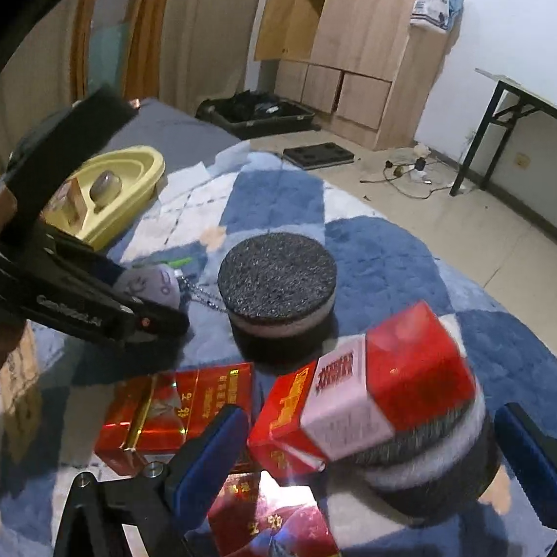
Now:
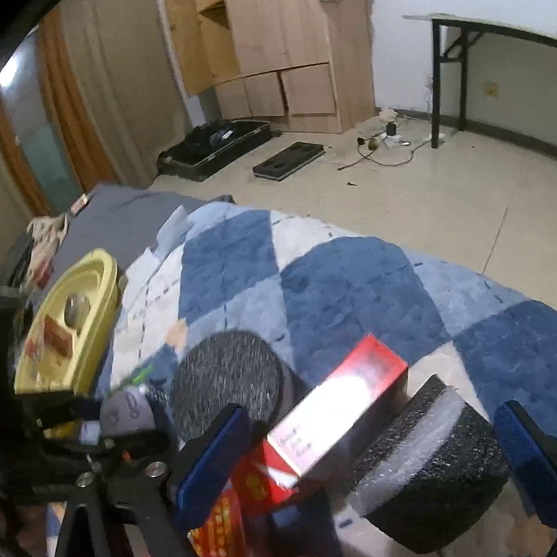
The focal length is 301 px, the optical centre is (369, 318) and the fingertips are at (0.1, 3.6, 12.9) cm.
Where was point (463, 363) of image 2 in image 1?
[460, 331]
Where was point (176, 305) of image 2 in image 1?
[219, 215]
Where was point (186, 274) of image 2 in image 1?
[236, 195]
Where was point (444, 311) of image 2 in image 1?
[452, 294]
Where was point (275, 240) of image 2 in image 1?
[325, 199]
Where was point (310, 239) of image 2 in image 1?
[356, 210]
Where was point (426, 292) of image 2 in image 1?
[440, 277]
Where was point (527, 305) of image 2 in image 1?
[510, 316]
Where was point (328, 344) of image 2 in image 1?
[356, 286]
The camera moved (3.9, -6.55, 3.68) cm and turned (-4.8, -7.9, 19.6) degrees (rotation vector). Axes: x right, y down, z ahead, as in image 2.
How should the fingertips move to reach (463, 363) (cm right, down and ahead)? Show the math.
Match in image 1: (460, 331)
Lens distortion: small
Without the rotation = (460, 331) rotated by (4.8, 7.9, -19.6) degrees = (502, 266)
Parallax in y = 266 - 363 = -97 px
Pixels from centre = 266 - 318 = -52 px
Depth = (focal length * move down - pixels from centre * move ahead) / parallax = (301 * (-6.55) - (-52) * 3.68) / (-97) = (-1971.55 - (-191.36)) / (-97) = -1780.19 / (-97) = 18.4 cm
Right of the camera: about 6.0 cm
Down from the camera: about 2.9 cm
Offset = (right, down, depth) - fingertips = (6.0, 2.9, 18.4) - (0.1, 3.6, 12.9) = (5.9, -0.7, 5.5) cm
Between the fingers? no
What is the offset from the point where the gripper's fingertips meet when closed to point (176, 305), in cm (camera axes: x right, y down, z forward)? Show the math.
Match in image 1: (219, 215)
Lens distortion: noticeable, but triangulation still works here
Without the rotation = (219, 215) rotated by (4.8, 7.9, -19.6) degrees = (236, 242)
Parallax in y = 242 - 305 = -63 px
Pixels from centre = 242 - 318 = -76 px
Depth = (focal length * move down - pixels from centre * move ahead) / parallax = (301 * (-6.55) - (-76) * 3.68) / (-63) = (-1971.55 - (-279.68)) / (-63) = -1691.87 / (-63) = 26.9 cm
Right of the camera: about -20.2 cm
Down from the camera: about -1.4 cm
Offset = (right, down, depth) - fingertips = (-20.2, -1.4, 26.9) - (0.1, 3.6, 12.9) = (-20.3, -5.0, 14.0) cm
Between the fingers? no
